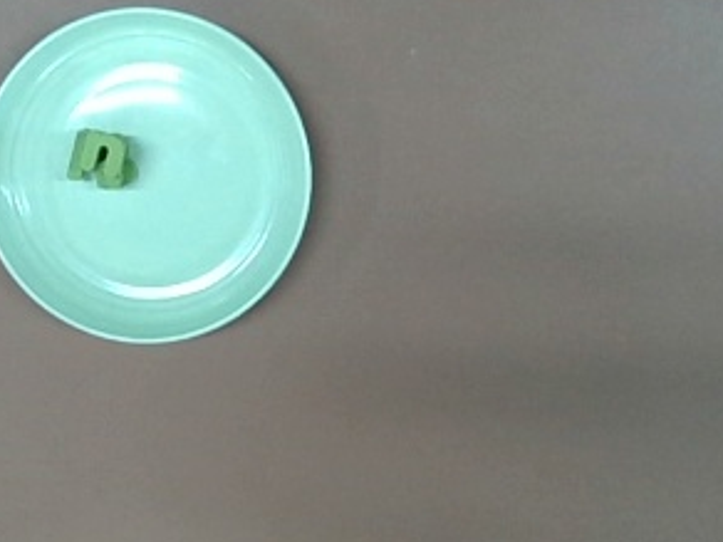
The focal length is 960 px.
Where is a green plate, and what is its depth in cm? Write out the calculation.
Pixel: (224, 241)
Endpoints: (144, 8), (144, 342)
Size in pixels = 342 - 8 = 334 px
Physical size: about 20.0 cm
Distance = focal length * physical size / size in pixels = 960 * 20.0 / 334 = 57.5 cm
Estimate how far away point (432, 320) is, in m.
0.60
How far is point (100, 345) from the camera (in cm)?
61.3
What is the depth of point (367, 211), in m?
0.59
